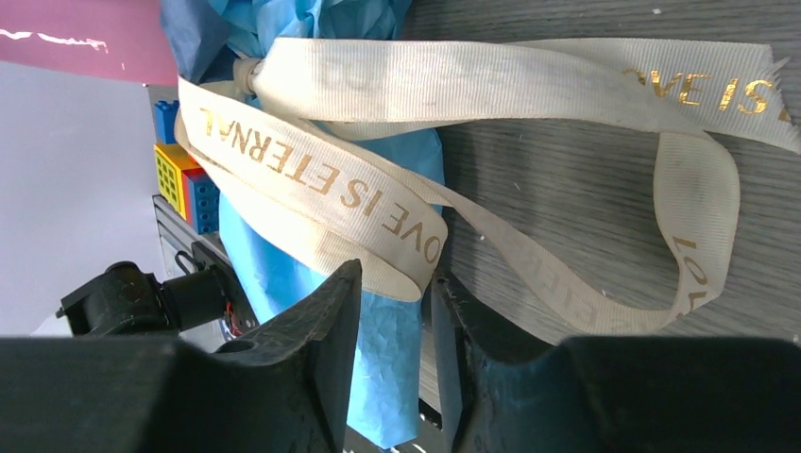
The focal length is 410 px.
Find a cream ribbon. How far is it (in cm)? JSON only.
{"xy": [326, 198], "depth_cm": 13.1}
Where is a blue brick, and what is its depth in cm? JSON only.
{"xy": [165, 109], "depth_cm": 44.8}
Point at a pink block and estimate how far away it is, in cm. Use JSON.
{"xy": [98, 38], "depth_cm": 38.1}
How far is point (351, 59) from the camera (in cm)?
13.1
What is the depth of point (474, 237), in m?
0.208
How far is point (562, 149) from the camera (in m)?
0.165
